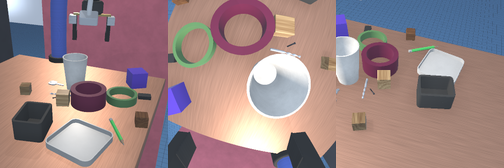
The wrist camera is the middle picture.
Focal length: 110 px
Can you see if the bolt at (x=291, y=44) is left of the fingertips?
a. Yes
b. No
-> b
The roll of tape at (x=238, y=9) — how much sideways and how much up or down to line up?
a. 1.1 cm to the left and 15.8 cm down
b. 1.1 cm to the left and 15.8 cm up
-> b
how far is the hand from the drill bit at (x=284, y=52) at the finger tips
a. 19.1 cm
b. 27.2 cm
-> a
